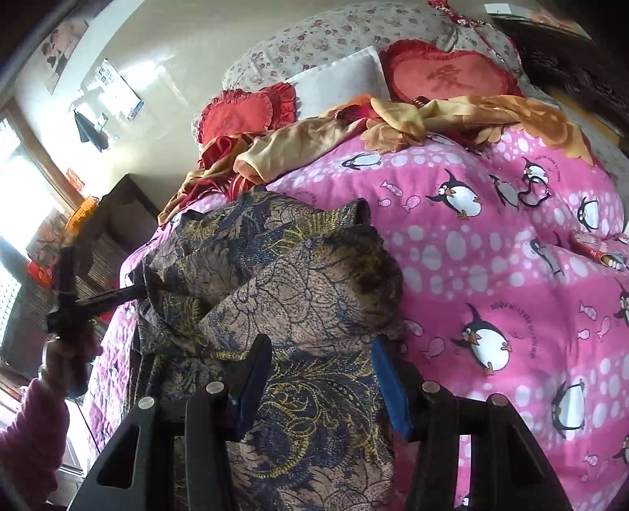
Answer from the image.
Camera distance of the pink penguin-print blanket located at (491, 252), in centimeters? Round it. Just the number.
17
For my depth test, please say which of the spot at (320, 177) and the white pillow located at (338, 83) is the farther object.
white pillow located at (338, 83)
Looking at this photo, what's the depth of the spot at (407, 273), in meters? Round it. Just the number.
0.20
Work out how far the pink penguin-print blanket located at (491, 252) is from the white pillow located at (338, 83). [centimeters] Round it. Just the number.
65
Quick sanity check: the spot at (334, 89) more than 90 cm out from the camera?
No
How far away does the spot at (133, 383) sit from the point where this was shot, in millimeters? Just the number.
286
